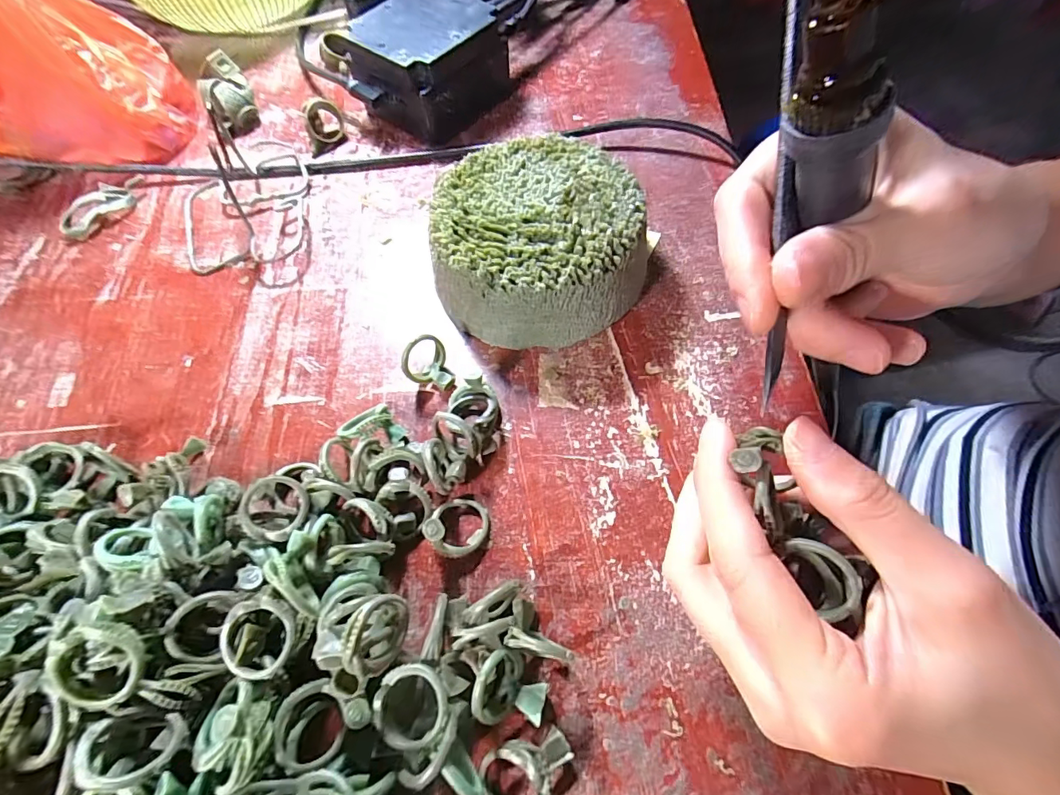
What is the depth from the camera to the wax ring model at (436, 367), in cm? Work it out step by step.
Edge pixels: (426, 334), (426, 386)
Real size parallel to the image plane ≈ 2.5 cm
Apparent size = 386 − 334 = 52 px
Focal length ≈ 470 px
Depth = focal length × real size ÷ apparent size = 470 × 2.5 ÷ 52 = 22.6 cm
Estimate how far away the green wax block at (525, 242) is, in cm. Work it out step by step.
Edge pixels: (427, 240), (648, 240)
Real size parallel to the image plane ≈ 11.0 cm
Apparent size = 648 − 427 = 221 px
Depth = focal length × real size ÷ apparent size = 470 × 11.0 ÷ 221 = 23.4 cm
